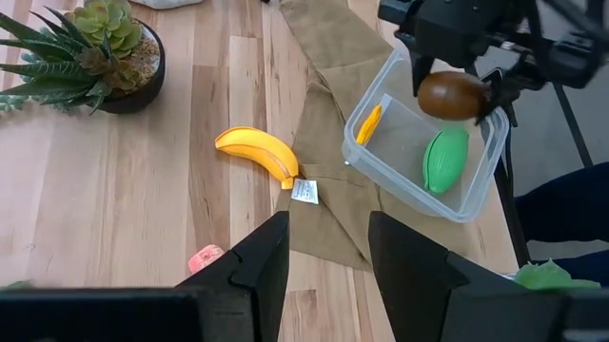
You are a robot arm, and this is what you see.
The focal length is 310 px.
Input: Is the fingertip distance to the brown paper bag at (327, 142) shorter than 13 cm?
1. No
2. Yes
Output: 1. No
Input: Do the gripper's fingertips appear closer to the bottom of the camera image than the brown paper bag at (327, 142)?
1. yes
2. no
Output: 1. yes
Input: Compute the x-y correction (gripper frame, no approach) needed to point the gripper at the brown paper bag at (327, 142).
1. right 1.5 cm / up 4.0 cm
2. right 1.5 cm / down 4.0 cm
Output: 2. right 1.5 cm / down 4.0 cm
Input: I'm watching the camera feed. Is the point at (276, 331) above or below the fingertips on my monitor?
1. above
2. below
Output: 2. below
